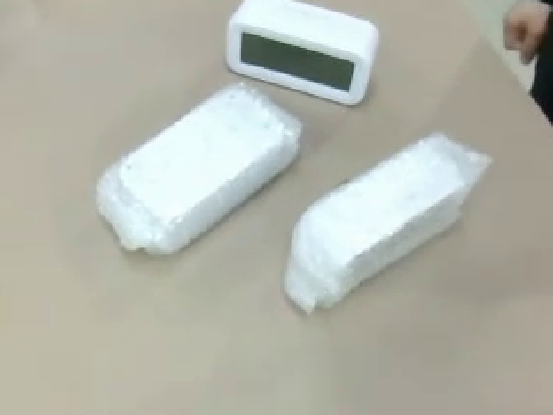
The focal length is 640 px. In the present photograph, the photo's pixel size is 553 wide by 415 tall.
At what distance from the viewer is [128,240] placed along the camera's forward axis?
486 mm

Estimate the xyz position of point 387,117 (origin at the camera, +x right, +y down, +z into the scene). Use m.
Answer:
(0.106, -0.086, 0.608)

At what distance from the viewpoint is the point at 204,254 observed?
524 millimetres

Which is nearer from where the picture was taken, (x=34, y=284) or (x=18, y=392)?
(x=18, y=392)

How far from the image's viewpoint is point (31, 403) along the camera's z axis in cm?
45.0

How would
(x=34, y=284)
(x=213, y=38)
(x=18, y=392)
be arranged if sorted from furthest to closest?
(x=213, y=38) > (x=34, y=284) > (x=18, y=392)

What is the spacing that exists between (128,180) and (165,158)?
0.034 metres

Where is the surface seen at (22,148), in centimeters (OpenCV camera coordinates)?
(-23.6, -6.0, 56.9)

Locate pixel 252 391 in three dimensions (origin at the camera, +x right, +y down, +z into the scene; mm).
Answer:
(-17, 137, 468)

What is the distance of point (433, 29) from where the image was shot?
67.9 centimetres

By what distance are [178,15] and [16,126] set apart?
0.210 metres

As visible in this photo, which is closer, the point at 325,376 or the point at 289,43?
the point at 325,376

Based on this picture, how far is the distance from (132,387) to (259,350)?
10.2cm

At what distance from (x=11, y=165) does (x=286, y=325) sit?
0.291 m

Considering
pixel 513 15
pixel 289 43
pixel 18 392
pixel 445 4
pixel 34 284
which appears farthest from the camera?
pixel 513 15

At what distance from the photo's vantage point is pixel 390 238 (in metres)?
0.466

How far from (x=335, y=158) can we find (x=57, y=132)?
0.260 meters

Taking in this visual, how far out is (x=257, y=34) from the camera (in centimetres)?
57.1

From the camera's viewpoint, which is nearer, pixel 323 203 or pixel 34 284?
pixel 323 203

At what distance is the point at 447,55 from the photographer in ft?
2.163

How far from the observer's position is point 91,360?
470 millimetres

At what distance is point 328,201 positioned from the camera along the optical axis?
46.7cm

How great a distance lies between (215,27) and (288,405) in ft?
1.297
